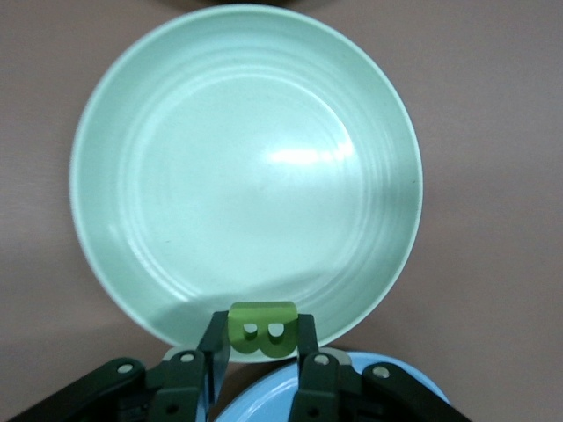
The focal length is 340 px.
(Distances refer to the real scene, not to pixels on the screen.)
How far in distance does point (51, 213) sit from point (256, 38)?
0.503 ft

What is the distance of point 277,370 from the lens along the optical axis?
207 mm

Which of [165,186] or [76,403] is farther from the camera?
[165,186]

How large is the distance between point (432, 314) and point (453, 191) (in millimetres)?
94

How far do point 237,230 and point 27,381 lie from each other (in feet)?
0.474

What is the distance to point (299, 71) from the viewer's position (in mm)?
211

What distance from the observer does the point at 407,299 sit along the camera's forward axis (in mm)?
249

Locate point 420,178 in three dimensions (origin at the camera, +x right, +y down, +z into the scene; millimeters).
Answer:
(88, -24, 220)

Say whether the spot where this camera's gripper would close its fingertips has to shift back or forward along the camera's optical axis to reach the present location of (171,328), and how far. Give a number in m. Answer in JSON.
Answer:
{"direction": "forward", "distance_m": 0.022}

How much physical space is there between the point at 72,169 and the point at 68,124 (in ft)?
0.135

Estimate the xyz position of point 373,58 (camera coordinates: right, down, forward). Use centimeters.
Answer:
(6.1, -10.8, 23.4)

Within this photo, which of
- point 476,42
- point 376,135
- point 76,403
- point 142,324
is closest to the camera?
point 76,403

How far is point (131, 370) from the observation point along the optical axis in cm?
11.3

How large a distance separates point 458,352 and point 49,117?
319mm

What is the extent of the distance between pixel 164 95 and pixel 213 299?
12.2cm

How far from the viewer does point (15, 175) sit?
18.5cm

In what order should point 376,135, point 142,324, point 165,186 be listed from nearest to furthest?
point 142,324
point 165,186
point 376,135

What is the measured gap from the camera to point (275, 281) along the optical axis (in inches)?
8.54

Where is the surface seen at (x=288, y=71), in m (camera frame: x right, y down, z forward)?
(0.003, -0.089, 0.210)

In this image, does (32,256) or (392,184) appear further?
(392,184)

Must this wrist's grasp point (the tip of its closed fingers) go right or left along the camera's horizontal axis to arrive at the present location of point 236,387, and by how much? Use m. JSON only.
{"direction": "left", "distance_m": 0.021}

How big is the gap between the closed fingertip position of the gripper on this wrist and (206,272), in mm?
62

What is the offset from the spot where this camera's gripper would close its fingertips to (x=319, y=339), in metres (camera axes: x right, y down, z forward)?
(0.032, 0.014, 0.042)

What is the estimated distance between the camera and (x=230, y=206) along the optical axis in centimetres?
20.9

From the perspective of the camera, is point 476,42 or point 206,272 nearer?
point 206,272

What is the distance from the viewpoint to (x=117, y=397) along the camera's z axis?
10.2cm

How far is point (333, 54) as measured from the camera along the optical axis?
0.672ft
